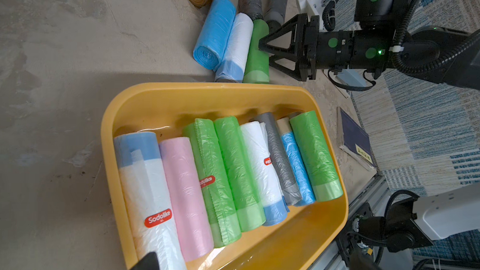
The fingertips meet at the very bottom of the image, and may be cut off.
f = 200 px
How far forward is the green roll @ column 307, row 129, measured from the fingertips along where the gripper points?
9.9 in.
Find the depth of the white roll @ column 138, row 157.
7.6 in.
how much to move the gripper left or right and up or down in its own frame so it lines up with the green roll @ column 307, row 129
Right: 3.5 in, then down: 1.6 in.
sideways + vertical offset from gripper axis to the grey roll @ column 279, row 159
Right: 1.5 in, then down: 2.9 in.
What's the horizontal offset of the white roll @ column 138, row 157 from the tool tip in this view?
Left: 4.5 in.
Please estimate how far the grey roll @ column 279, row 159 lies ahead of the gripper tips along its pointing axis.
8.5 in.
